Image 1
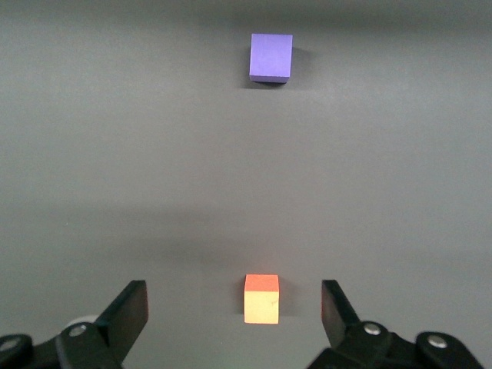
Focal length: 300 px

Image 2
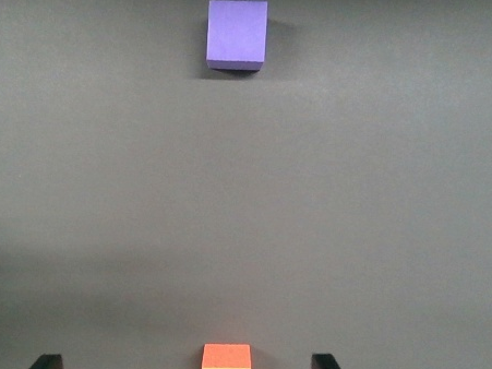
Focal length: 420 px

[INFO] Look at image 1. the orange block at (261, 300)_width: 6.1 centimetres.
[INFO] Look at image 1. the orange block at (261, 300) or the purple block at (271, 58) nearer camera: The purple block.
